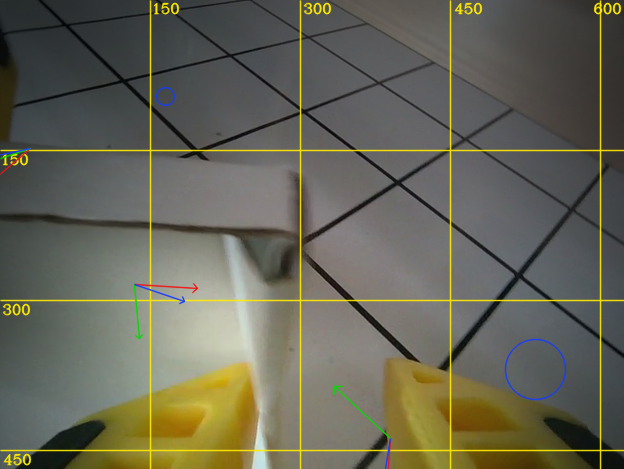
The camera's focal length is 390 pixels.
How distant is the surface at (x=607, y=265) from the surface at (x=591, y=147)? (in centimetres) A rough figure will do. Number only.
15

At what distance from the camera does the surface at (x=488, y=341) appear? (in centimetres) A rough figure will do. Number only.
21

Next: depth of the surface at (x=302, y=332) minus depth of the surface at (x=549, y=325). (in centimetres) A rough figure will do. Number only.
-3

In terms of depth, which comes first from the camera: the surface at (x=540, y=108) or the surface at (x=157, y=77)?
surface at (x=157, y=77)

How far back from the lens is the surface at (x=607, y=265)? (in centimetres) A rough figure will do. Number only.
26

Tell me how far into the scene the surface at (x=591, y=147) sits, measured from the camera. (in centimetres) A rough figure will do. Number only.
35

